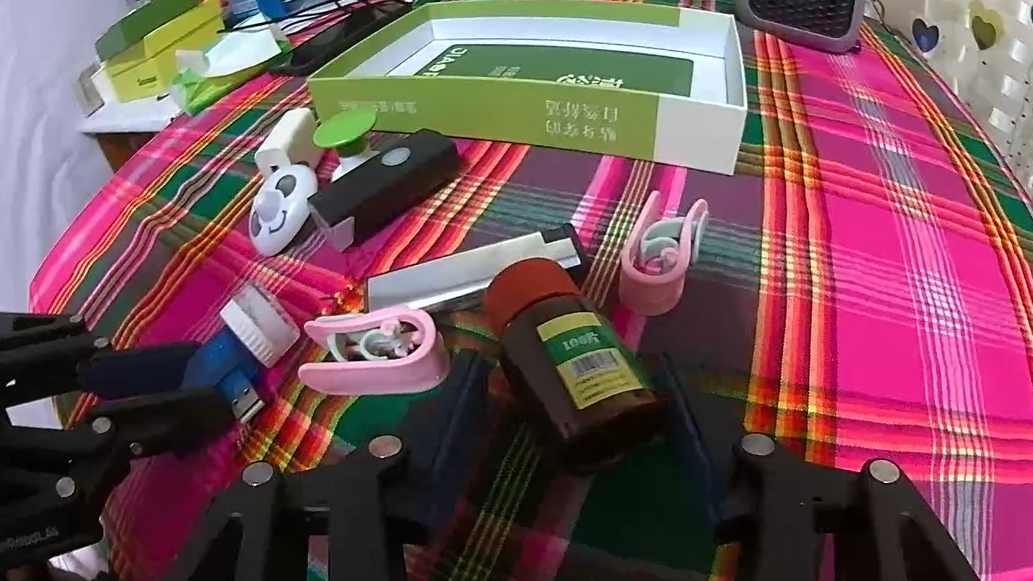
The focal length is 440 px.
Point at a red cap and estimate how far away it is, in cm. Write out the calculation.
Position in the image: (531, 281)
Edge pixels: (485, 311), (564, 270)
Size in the image = √((564 - 485)² + (311 - 270)²) = 89 px
Physical size ≈ 2.5 cm
Depth = focal length · physical size / size in the image = 440 · 2.5 / 89 = 12.4 cm
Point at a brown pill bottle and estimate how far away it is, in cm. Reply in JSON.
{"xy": [567, 362], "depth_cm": 9.6}
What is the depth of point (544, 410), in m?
0.092
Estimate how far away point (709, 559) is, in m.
0.087
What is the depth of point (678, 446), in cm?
8.8
